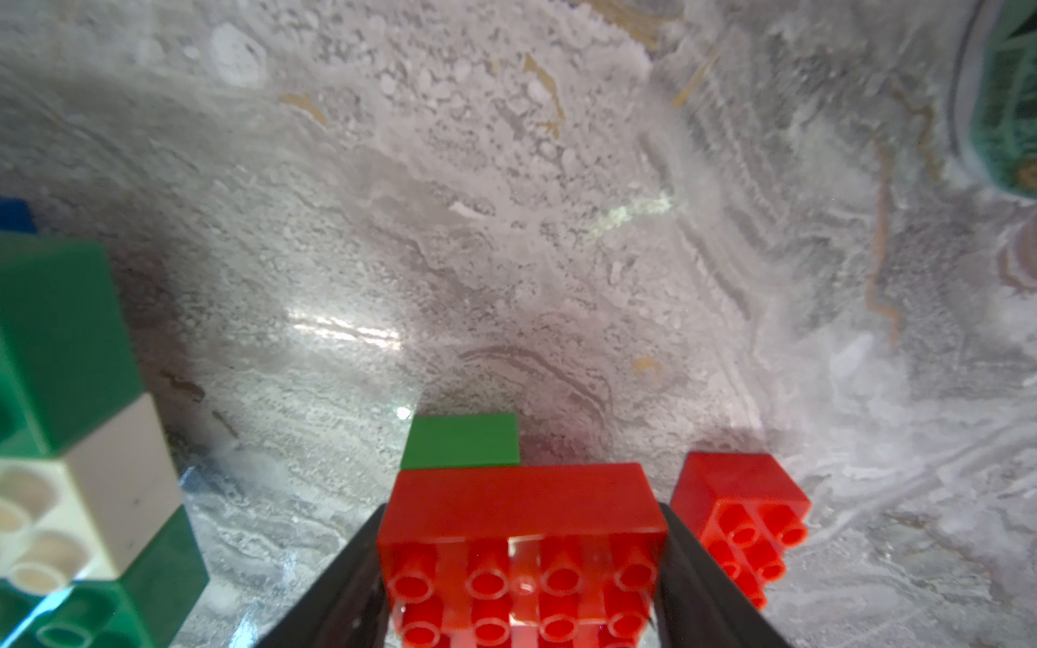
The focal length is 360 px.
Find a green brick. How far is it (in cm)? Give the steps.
Position in the image: (459, 439)
Edge pixels: (406, 443), (518, 438)
Size in the image = sqrt((518 - 406)**2 + (443 - 438)**2) = 112 px
Actual size ~ 3.2 cm
Depth = focal length * actual size / size in the image = 360 * 3.2 / 112 = 10.3 cm
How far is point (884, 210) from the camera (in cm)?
9.6
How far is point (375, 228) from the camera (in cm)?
8.9
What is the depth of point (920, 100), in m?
0.086
